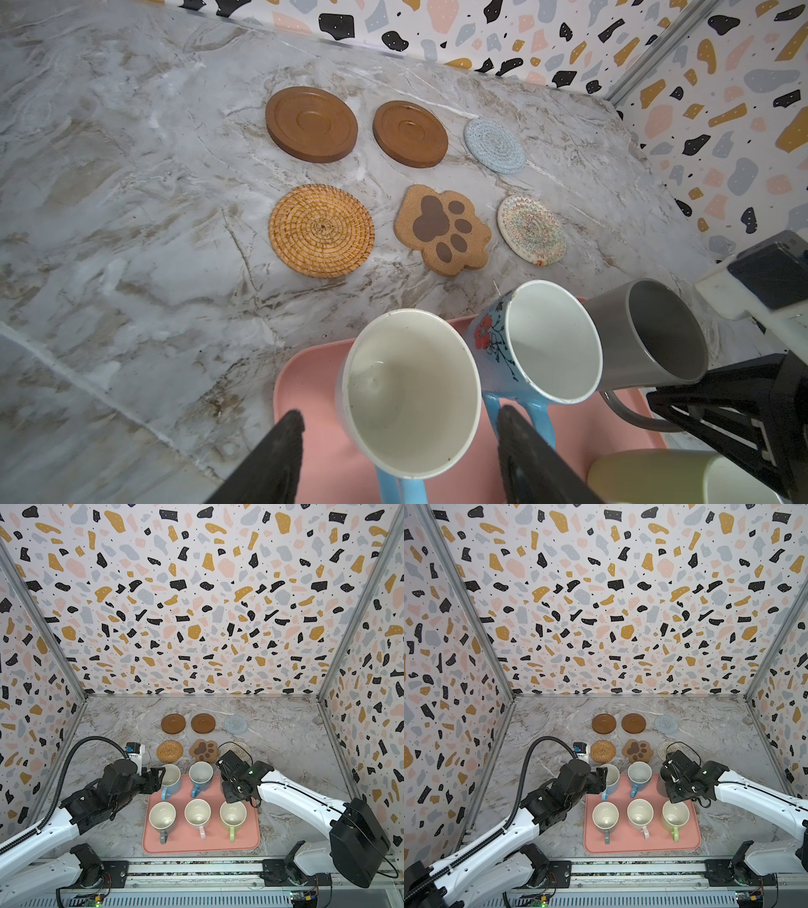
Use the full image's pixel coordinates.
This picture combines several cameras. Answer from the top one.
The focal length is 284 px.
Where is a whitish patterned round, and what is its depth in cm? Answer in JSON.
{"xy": [531, 229], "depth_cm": 38.9}
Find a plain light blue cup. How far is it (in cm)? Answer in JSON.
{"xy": [410, 384], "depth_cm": 23.6}
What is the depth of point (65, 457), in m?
0.179
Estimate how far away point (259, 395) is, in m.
0.223
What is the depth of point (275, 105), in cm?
33.5
